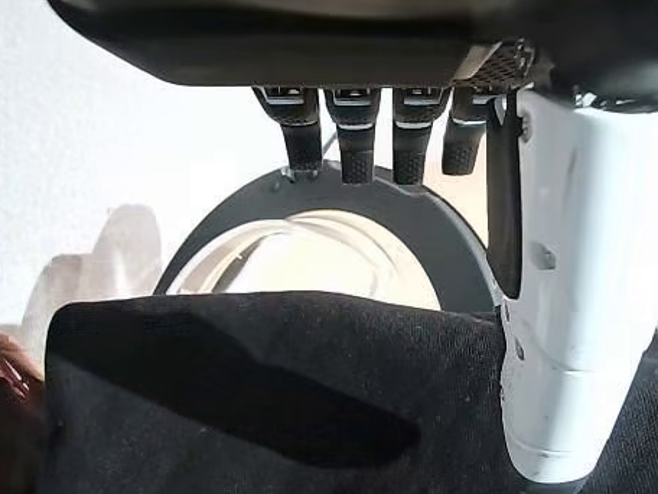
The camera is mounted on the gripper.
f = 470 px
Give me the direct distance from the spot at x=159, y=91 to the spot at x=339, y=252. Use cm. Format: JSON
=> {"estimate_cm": 65.4}
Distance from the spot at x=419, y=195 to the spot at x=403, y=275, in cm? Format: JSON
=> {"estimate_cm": 8.2}
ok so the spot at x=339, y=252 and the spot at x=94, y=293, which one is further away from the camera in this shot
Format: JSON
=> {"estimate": "spot at x=94, y=293"}
